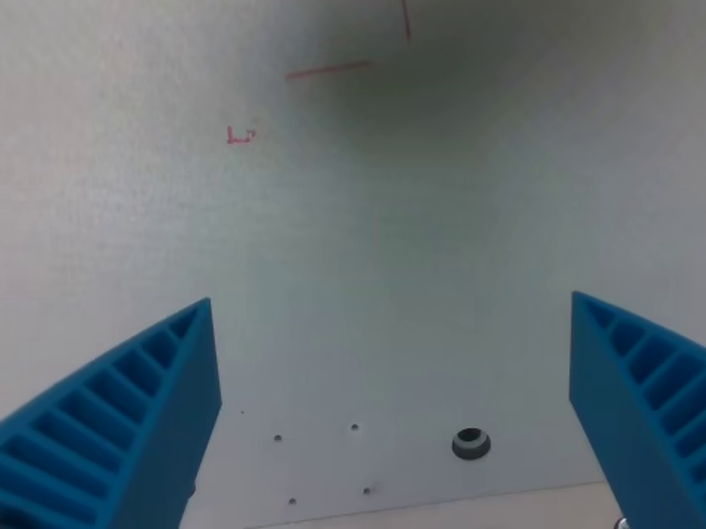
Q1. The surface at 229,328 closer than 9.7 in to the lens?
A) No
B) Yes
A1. A) No

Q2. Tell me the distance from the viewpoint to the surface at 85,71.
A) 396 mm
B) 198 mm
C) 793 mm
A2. A) 396 mm

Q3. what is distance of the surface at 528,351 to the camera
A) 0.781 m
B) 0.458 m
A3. B) 0.458 m

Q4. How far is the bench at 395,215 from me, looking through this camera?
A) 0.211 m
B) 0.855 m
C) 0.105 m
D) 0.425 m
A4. D) 0.425 m

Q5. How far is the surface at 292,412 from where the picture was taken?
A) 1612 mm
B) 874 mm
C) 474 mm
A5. C) 474 mm

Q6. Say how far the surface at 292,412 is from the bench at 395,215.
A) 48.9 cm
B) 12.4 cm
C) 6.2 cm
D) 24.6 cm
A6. B) 12.4 cm

